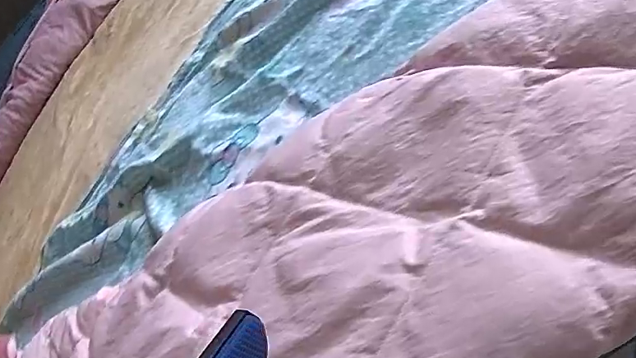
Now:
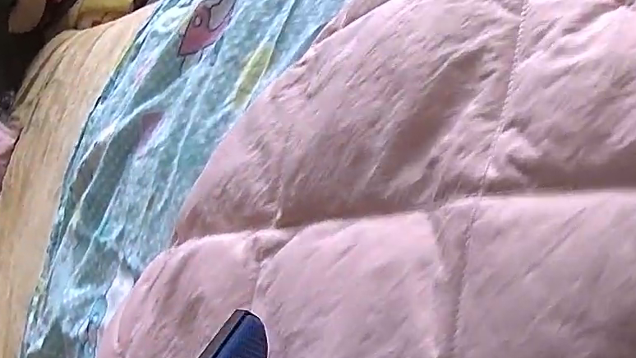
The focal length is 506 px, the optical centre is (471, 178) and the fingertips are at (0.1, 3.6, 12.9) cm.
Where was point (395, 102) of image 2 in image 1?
out of view
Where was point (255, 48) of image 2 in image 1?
out of view
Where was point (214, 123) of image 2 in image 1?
[441, 2]
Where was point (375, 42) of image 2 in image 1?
out of view
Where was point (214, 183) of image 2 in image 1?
[479, 30]
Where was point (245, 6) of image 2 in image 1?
out of view
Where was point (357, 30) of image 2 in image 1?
out of view
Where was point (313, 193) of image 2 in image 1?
[595, 47]
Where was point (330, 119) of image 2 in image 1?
[616, 6]
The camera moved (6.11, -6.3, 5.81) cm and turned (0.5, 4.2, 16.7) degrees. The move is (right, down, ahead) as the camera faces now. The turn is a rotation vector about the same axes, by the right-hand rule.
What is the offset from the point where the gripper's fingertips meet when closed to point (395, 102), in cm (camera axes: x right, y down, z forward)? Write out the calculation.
Same point in image 1: out of view, so can't triangulate
Estimated depth ~ 12.7 cm
Right of the camera = (x - centre x) * depth / focal length = (395 - 471) * 12.7 / 506 = -1.9 cm
Down from the camera = (y - centre y) * depth / focal length = (102 - 178) * 12.7 / 506 = -1.9 cm
From the fingertips = (right, down, depth) - fingertips = (-1.9, -1.9, 12.7) - (0.1, 3.6, 12.9) = (-2.0, -5.5, -0.2) cm
Would closing now pinch that exact spot? no
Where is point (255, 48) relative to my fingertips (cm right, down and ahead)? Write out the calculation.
Same point in image 1: out of view, so can't triangulate
Estimated depth ~ 23.3 cm
Right of the camera ~ -10.9 cm
Down from the camera ~ -6.5 cm
From the fingertips = (right, down, depth) - fingertips = (-10.9, -6.5, 23.3) - (0.1, 3.6, 12.9) = (-11.0, -10.1, 10.4) cm
Would closing now pinch that exact spot? no
